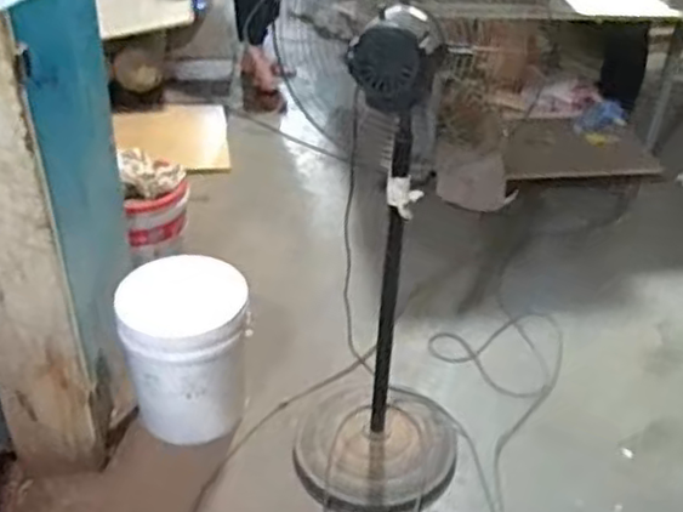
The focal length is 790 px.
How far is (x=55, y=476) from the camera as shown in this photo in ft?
5.905

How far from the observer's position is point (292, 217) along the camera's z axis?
2.456m

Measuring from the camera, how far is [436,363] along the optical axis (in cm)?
213.2

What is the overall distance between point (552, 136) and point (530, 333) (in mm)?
922

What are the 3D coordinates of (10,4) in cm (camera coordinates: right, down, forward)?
(-49.0, -37.5, 123.1)

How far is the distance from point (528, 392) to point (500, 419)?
5.12 inches

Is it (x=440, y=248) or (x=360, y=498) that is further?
(x=440, y=248)

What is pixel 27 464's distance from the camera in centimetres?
177.7

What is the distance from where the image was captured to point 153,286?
5.793 ft

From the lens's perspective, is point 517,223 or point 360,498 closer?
point 360,498

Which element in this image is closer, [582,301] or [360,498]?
[360,498]

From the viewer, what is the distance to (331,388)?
78.06 inches

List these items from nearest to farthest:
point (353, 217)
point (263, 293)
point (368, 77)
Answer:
point (368, 77) → point (353, 217) → point (263, 293)

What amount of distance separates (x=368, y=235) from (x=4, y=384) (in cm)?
96.3

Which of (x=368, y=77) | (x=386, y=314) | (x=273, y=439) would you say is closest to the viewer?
(x=368, y=77)

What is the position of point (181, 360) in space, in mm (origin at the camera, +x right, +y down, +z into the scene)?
(-344, 228, 1748)

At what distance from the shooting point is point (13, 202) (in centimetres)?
142.5

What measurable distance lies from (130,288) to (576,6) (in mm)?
1511

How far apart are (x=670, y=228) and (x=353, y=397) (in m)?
1.439

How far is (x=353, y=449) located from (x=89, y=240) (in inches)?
29.74

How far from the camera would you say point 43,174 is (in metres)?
1.437

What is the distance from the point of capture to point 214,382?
5.973 feet

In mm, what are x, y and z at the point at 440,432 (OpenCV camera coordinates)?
(249, 441, 1948)
